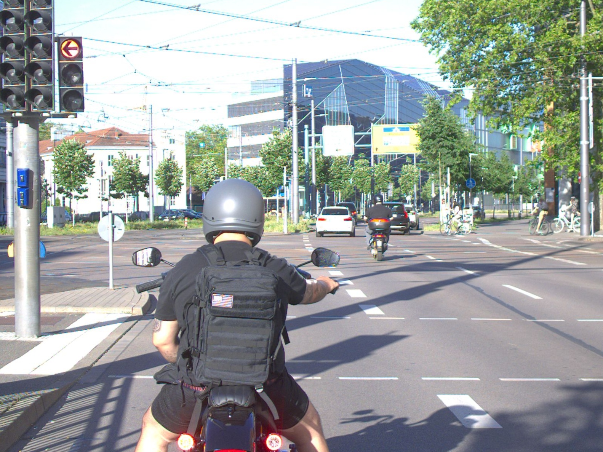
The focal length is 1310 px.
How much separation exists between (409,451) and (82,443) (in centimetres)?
205

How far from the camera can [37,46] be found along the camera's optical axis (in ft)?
45.0

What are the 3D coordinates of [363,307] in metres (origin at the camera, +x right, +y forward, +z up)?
(0.90, 18.81, -1.17)

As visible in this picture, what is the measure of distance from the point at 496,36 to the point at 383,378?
180 ft

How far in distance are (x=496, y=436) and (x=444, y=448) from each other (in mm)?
564

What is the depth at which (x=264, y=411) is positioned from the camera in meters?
5.10

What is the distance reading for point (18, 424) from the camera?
27.1 ft

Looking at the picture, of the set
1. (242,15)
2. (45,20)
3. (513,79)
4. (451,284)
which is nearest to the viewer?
(45,20)

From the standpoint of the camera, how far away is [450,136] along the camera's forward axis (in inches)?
2915

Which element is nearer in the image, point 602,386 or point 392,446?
point 392,446

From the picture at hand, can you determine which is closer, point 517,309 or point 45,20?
point 45,20

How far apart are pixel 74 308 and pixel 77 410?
776 cm

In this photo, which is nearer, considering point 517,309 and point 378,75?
point 517,309

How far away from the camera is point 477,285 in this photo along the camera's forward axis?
77.6 feet

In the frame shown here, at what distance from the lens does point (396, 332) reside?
609 inches

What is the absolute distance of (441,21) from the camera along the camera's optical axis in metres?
65.2

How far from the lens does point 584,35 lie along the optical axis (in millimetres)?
66814

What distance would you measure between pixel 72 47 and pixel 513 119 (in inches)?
2237

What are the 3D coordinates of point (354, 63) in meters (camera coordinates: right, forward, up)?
(1.47, 36.42, 4.52)

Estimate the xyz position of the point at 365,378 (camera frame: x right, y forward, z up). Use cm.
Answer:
(55, 1134, -131)

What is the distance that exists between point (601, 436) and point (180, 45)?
2511 centimetres

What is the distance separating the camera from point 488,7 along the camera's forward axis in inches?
2518

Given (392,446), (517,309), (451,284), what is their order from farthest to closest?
1. (451,284)
2. (517,309)
3. (392,446)
